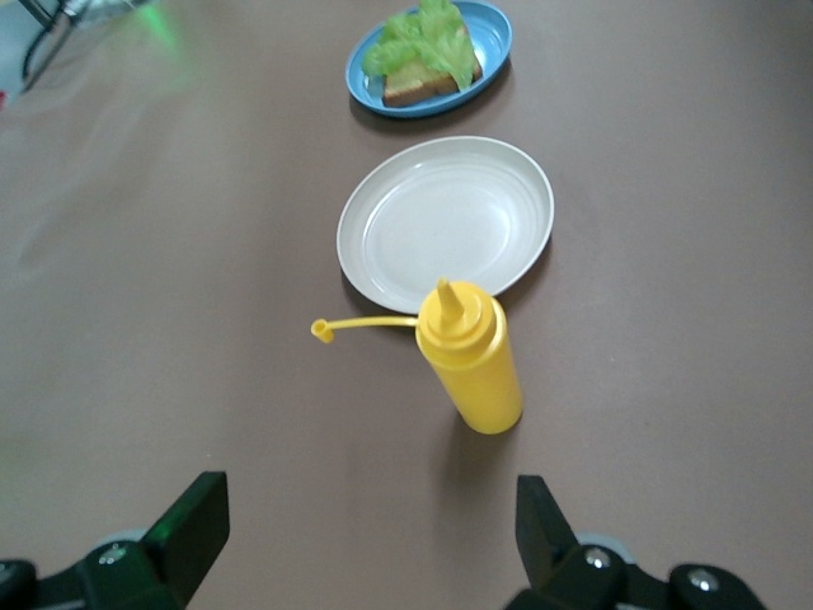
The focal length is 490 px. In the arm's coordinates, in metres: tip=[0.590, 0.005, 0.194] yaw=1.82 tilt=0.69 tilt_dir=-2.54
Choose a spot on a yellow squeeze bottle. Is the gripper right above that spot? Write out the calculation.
Yellow squeeze bottle: at (461, 324)
Going straight down, the gripper lands at: (473, 534)
Error right in the image ≈ 0.026 m, ignoring height (the point only appears left of the landing spot because of the viewpoint)
Error up in the image ≈ 0.080 m
Image right, in the arm's axes = (cos(yaw), sin(yaw)) = (cos(1.82), sin(1.82)) = (-0.247, 0.969)
Image up, in the arm's axes = (-sin(yaw), cos(yaw)) = (-0.969, -0.247)
Move = error right × image right + error up × image up = 0.026 × (-0.247, 0.969) + 0.080 × (-0.969, -0.247) = (-0.084, 0.005) m
New position = tip + move = (0.590, 0.005) + (-0.084, 0.005) = (0.506, 0.010) m
Distance to move = √((-0.084)² + 0.005²) = 0.084 m
Lined up (within 0.02 m)? 0.084 ≥ 0.02, so no
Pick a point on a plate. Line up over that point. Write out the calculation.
Plate: at (455, 209)
Going straight down, the gripper lands at: (473, 534)
Error right in the image ≈ 0.006 m, ignoring height (the point only appears left of the landing spot because of the viewpoint)
Error up in the image ≈ 0.281 m
Image right, in the arm's axes = (cos(yaw), sin(yaw)) = (cos(1.82), sin(1.82)) = (-0.247, 0.969)
Image up, in the arm's axes = (-sin(yaw), cos(yaw)) = (-0.969, -0.247)
Move = error right × image right + error up × image up = 0.006 × (-0.247, 0.969) + 0.281 × (-0.969, -0.247) = (-0.274, -0.064) m
New position = tip + move = (0.590, 0.005) + (-0.274, -0.064) = (0.316, -0.059) m
Distance to move = √((-0.274)² + (-0.064)²) = 0.281 m
Lined up before moving (within 0.02 m)? 0.281 ≥ 0.02, so no
